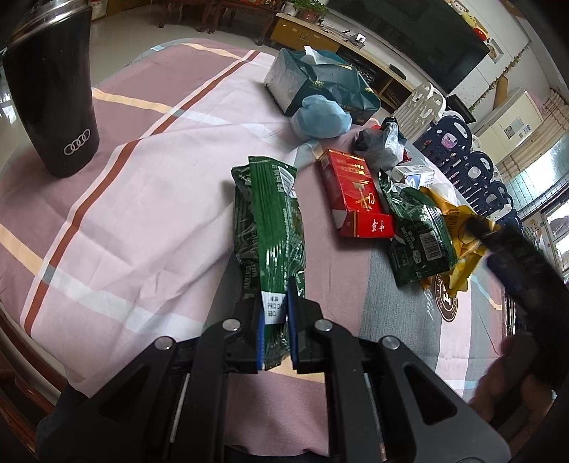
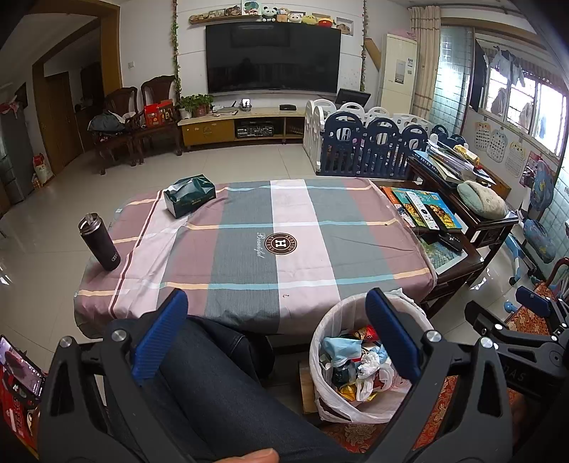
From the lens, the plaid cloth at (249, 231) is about 609 millimeters away.
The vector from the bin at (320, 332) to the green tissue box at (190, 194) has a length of 544 millimeters.
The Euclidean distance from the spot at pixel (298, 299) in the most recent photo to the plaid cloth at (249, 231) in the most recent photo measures 250 millimeters.
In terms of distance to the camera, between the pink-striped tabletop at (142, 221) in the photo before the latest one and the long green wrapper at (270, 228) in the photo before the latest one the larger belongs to the pink-striped tabletop.
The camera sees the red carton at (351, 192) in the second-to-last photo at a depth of 201 millimeters.
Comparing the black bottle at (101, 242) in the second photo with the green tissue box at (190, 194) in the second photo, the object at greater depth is the green tissue box.
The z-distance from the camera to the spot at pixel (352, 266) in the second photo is 508 millimeters.
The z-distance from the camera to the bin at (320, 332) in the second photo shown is 374 millimeters.
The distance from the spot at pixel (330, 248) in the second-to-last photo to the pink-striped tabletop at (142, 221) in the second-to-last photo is 157 millimeters.
